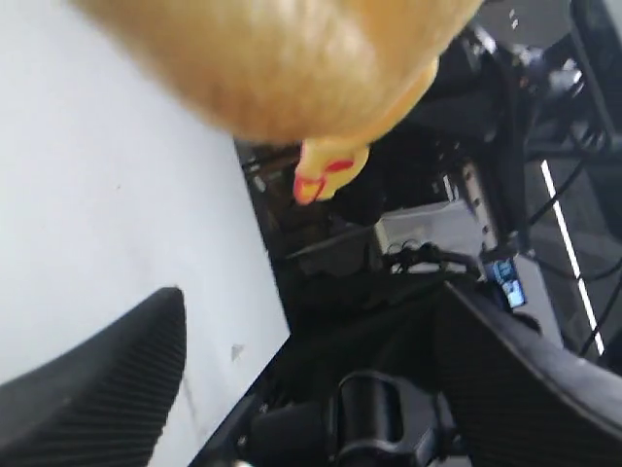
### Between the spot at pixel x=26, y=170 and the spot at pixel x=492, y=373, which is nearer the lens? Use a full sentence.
Between the spot at pixel x=26, y=170 and the spot at pixel x=492, y=373, the nearer to the camera turns out to be the spot at pixel x=492, y=373.

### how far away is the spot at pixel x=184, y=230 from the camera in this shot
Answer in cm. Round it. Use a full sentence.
The estimated depth of the spot at pixel x=184, y=230 from the camera is 53 cm.

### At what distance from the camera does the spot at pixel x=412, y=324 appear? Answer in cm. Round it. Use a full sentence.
The spot at pixel x=412, y=324 has a depth from the camera of 154 cm.

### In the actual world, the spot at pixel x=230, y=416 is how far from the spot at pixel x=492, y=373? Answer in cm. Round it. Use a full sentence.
The straight-line distance between the spot at pixel x=230, y=416 and the spot at pixel x=492, y=373 is 46 cm.

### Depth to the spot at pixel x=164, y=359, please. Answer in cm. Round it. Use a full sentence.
In this image, the depth of the spot at pixel x=164, y=359 is roughly 10 cm.

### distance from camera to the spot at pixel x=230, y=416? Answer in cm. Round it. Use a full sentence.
The camera depth at the spot at pixel x=230, y=416 is 50 cm.

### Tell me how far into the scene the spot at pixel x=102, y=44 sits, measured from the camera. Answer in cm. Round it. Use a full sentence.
Along the camera's viewing axis, the spot at pixel x=102, y=44 is 48 cm out.

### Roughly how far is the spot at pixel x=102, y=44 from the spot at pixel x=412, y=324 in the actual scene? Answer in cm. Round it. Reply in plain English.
Straight-line distance, the spot at pixel x=102, y=44 to the spot at pixel x=412, y=324: 131 cm.

